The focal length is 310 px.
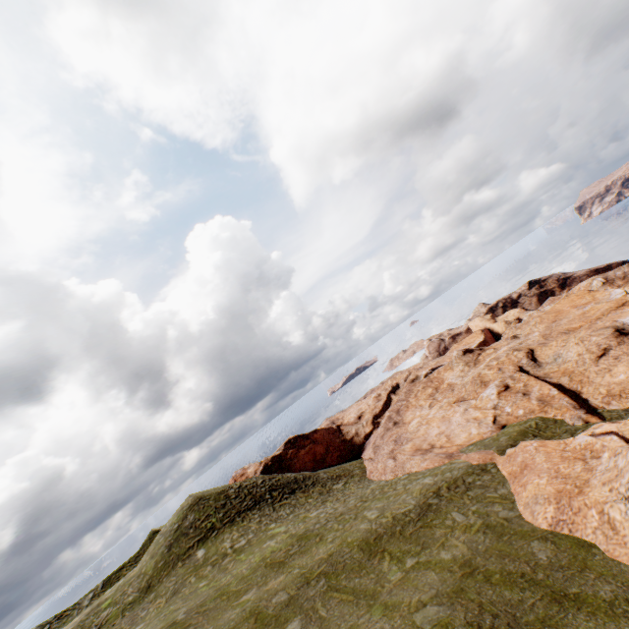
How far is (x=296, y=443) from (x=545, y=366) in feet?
127

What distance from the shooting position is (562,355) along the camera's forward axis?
109 ft

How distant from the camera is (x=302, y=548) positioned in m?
21.6

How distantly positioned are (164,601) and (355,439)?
39.9 metres

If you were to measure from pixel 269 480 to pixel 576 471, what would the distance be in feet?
110

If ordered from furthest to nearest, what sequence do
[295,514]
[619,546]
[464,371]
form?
[464,371] → [295,514] → [619,546]

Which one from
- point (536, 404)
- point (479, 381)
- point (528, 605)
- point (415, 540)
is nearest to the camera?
point (528, 605)

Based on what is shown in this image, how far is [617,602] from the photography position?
9695mm

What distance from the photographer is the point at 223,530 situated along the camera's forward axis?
3198 centimetres

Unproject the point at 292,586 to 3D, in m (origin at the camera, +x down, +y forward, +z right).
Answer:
(14.69, 17.00, -1.20)

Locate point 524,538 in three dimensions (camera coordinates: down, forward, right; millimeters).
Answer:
(9925, 13961, 9315)

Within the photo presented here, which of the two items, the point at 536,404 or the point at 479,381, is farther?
the point at 479,381

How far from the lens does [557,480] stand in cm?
1595

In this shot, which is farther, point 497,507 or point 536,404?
point 536,404

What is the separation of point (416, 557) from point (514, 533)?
4.80 meters

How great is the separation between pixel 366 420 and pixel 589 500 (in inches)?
2143

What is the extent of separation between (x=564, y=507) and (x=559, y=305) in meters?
40.7

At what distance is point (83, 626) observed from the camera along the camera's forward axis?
27.9 m

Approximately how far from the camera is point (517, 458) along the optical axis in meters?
20.5

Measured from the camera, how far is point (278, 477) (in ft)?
136

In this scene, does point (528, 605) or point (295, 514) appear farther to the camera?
point (295, 514)

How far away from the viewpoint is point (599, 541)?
1227 cm

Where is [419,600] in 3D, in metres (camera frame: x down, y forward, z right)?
(11.20, 12.30, 4.09)
